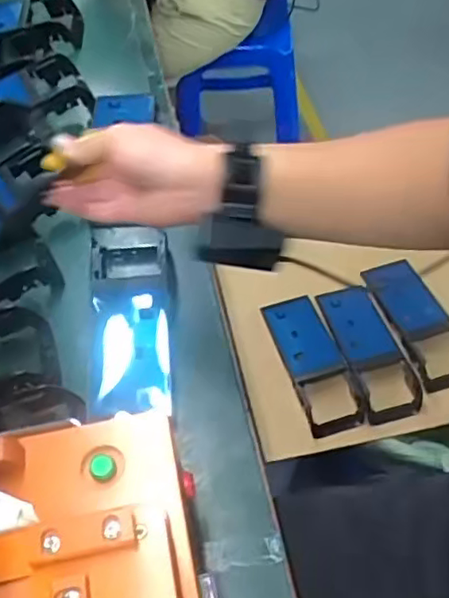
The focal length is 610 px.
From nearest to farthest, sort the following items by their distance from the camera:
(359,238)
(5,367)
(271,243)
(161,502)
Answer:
(161,502) < (271,243) < (359,238) < (5,367)

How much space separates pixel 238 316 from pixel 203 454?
1.297 ft

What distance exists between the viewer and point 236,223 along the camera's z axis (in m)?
0.459

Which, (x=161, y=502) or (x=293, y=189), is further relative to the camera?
(x=293, y=189)

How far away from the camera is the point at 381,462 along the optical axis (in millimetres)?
805

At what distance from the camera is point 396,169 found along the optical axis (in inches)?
18.53

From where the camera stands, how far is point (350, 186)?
47.4 cm

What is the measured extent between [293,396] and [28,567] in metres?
0.536

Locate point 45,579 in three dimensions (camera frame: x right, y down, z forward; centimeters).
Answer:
(-9.8, 15.4, 33.3)

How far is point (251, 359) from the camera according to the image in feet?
2.850

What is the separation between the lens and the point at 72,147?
1.612 feet

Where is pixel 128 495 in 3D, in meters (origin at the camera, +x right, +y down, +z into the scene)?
(-0.063, 0.129, 0.398)

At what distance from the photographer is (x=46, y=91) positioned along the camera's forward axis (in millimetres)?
852

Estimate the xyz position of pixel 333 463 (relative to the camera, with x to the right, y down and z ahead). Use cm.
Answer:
(14.4, 21.7, 80.3)

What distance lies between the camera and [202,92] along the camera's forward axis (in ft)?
6.188

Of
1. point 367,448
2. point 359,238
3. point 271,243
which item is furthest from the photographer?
point 367,448

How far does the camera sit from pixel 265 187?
463 millimetres

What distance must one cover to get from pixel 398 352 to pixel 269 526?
1.401ft

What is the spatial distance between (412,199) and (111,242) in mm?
323

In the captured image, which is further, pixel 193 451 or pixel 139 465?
pixel 193 451

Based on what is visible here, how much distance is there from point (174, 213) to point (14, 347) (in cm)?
23.5

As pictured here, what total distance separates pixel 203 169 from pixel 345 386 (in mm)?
482

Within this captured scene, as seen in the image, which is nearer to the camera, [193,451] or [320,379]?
[193,451]
